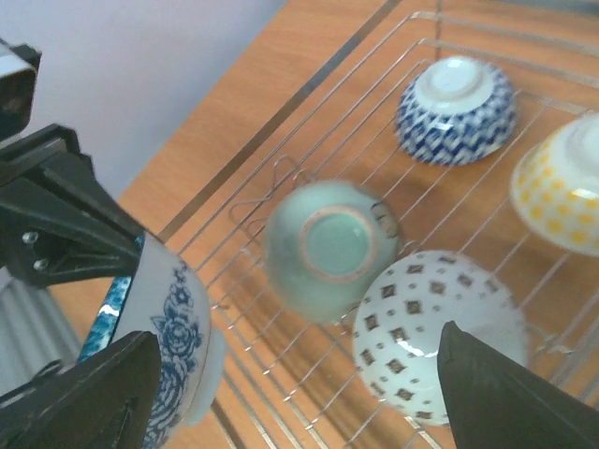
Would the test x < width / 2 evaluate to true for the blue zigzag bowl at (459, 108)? No
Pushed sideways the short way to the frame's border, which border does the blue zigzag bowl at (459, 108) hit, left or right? Right
